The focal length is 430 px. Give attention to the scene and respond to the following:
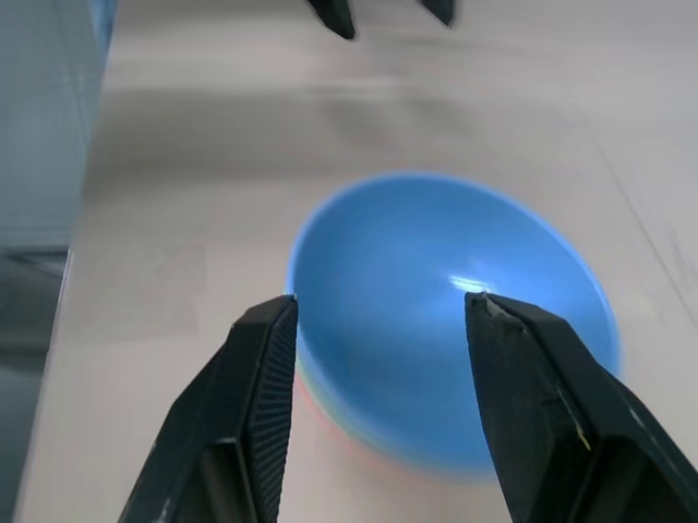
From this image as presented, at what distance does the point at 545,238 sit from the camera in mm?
253

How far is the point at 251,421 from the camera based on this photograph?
0.061 m

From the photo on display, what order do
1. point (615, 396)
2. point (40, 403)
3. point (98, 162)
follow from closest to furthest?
1. point (615, 396)
2. point (40, 403)
3. point (98, 162)

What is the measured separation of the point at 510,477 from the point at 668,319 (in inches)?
11.25

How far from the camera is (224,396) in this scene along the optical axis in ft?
0.208

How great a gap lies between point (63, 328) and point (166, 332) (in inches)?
2.02

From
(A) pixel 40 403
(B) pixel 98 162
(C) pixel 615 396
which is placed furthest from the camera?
(B) pixel 98 162

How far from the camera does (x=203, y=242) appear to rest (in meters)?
0.258

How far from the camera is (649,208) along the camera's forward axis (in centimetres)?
34.2

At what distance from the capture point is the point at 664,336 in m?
0.281

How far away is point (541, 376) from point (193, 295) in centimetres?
20.8

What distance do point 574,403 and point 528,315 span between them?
0.018m

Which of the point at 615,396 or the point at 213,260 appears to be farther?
the point at 213,260

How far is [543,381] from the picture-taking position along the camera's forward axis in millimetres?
66

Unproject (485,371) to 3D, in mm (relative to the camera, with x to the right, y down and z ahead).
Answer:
(30, 23, 91)

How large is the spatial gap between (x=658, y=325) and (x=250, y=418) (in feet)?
1.037

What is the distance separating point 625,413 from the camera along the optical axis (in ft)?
0.195

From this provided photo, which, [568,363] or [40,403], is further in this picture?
[40,403]

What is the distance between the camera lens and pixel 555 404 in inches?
2.51

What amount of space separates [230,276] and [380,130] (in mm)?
162

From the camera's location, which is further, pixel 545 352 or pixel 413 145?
pixel 413 145

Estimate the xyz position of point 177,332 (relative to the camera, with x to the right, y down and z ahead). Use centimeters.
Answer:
(-8.8, 3.8, 22.8)

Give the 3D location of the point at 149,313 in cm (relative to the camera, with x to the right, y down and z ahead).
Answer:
(-10.4, 2.8, 23.0)
